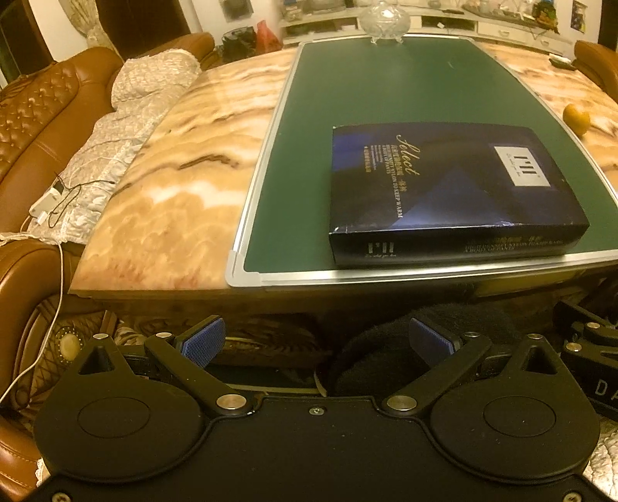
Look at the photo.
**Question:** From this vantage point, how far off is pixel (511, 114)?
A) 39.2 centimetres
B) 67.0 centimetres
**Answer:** A

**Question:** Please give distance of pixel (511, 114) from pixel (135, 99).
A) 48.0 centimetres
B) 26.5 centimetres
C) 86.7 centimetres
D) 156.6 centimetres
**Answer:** D

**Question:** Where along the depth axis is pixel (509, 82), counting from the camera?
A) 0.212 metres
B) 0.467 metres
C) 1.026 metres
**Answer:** B

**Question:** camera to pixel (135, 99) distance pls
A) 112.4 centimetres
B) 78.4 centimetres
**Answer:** A

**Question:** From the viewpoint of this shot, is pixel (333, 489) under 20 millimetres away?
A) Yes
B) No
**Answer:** B

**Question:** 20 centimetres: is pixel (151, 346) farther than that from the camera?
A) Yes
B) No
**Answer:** B

